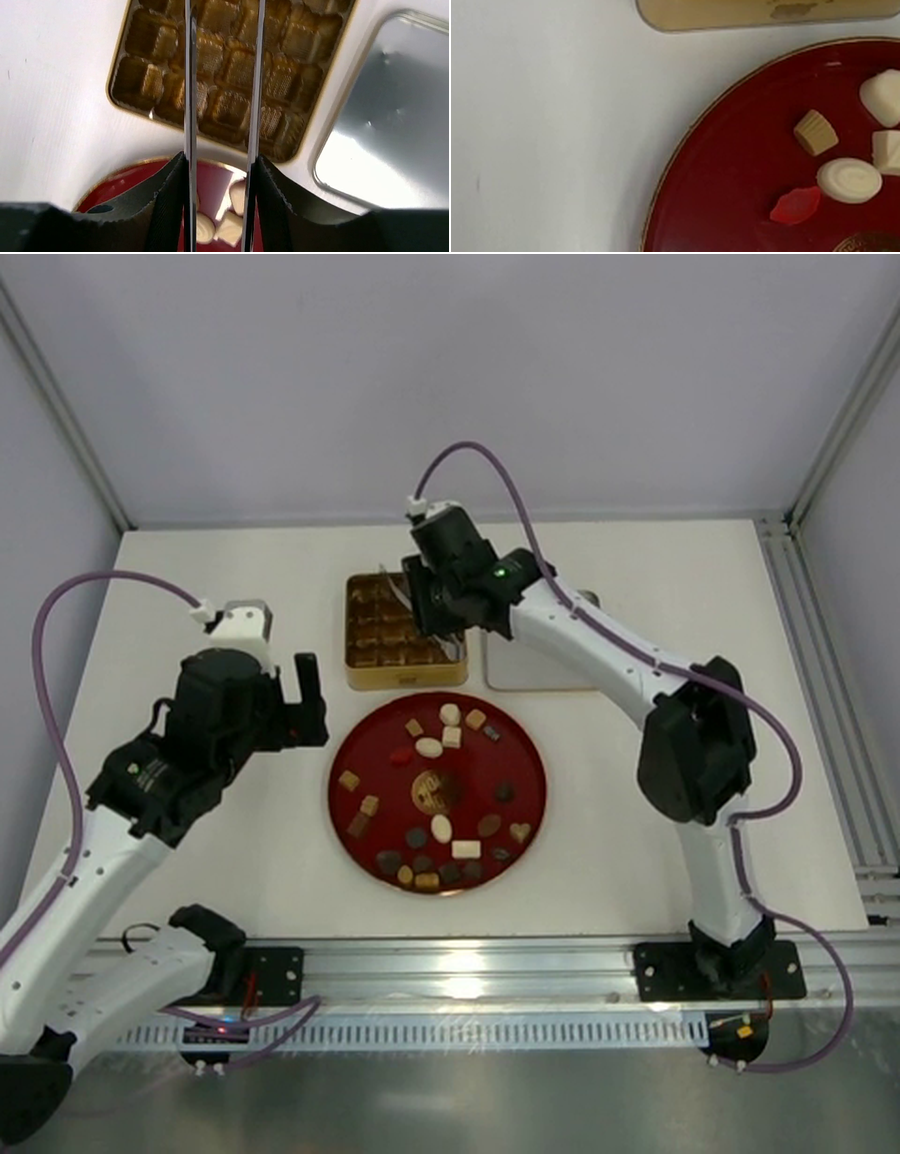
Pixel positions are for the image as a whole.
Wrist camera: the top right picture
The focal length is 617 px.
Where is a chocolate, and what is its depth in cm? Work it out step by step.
Position in the image: (850, 177)
Edge pixels: (818, 181), (882, 181)
Apparent size = 882 - 818 = 64 px
True size ≈ 3.9 cm
Distance from the camera = focal length × true size / apparent size = 617 × 3.9 / 64 = 37.6 cm
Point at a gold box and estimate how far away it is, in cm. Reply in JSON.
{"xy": [768, 1], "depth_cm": 35.0}
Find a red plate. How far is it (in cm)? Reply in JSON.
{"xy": [665, 204], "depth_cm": 35.9}
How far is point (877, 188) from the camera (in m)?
0.371
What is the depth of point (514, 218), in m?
0.358
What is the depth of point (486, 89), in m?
0.364
